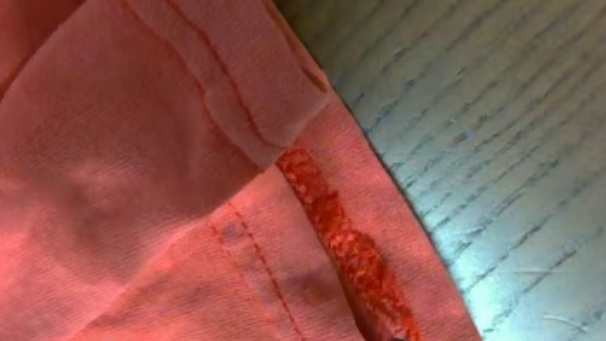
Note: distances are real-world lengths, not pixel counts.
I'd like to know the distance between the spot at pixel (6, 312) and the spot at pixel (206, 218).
50 mm.
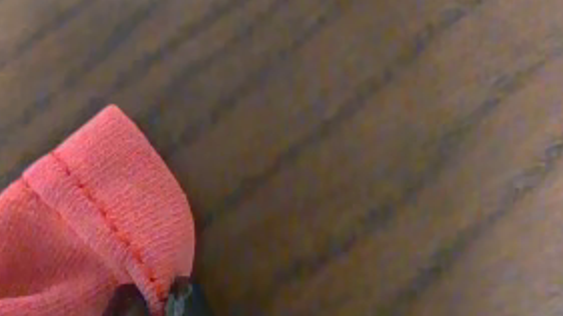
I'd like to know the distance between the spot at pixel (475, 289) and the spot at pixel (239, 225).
35 mm.
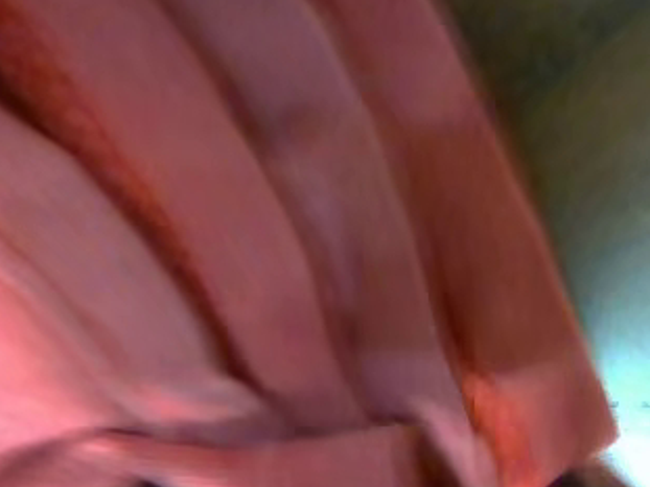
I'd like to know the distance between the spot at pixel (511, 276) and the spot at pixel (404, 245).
13 mm.
